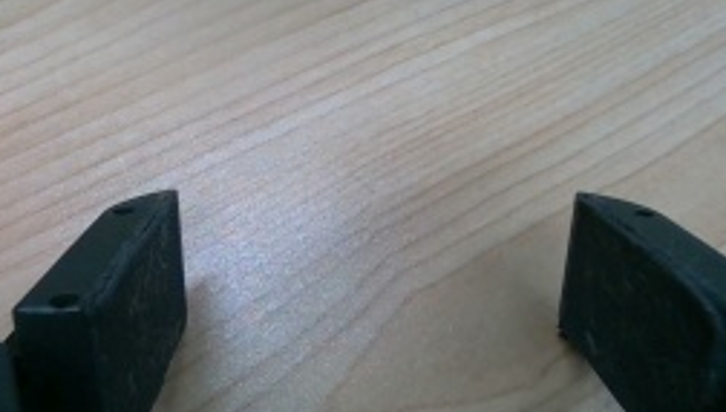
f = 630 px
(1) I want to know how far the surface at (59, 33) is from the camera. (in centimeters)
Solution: 13.2cm
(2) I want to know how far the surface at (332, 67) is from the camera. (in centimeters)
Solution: 13.3cm
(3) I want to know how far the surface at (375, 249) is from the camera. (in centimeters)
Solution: 11.2cm
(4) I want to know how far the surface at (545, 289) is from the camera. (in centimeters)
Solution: 11.1cm
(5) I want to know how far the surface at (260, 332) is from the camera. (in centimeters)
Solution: 10.3cm
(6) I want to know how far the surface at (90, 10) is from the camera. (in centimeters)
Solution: 13.5cm
